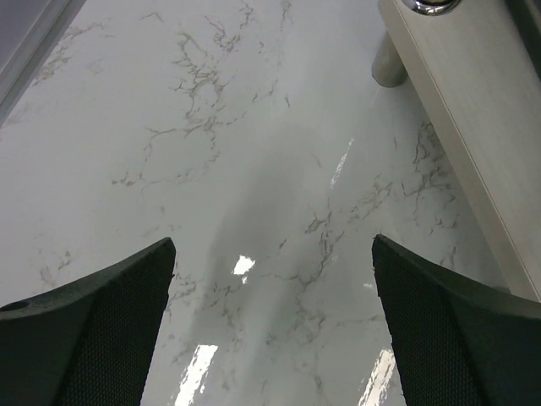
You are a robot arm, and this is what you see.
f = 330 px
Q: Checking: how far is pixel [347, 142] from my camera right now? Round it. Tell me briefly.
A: 21 centimetres from the camera.
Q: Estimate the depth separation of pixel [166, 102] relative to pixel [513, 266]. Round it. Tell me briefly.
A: Estimated 9 centimetres.
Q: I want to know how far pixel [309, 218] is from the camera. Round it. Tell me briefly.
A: 20 centimetres or so.
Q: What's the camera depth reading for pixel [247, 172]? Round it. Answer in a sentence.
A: The depth is 21 centimetres.
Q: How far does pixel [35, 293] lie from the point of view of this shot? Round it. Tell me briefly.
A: About 20 centimetres from the camera.
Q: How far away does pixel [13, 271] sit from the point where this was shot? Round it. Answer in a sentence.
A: It's 20 centimetres away.
